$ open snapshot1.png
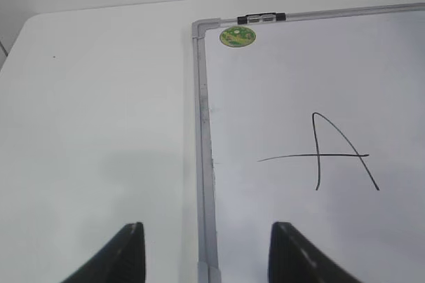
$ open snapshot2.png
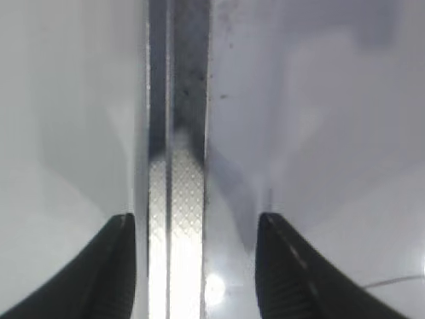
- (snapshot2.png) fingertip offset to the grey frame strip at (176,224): 6 millimetres to the left, 4 millimetres up, 4 millimetres forward
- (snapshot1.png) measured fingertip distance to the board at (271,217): 224 millimetres
